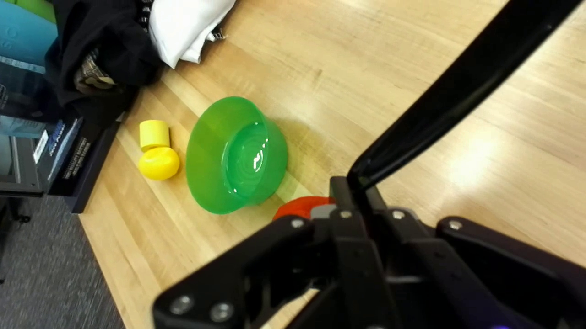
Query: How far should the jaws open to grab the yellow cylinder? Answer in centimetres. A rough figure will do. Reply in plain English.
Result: I'd put it at 4 cm.
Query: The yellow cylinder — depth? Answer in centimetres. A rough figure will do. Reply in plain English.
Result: Looks like 45 cm.
